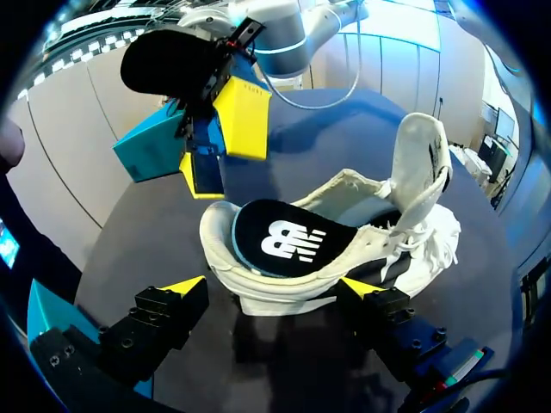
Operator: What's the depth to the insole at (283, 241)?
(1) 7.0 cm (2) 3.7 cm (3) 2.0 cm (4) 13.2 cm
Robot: (4)
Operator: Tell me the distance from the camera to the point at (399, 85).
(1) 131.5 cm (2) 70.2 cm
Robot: (1)
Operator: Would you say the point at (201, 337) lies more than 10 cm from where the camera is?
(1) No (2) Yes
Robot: (2)
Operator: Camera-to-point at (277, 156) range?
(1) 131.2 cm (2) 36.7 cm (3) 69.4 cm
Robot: (2)
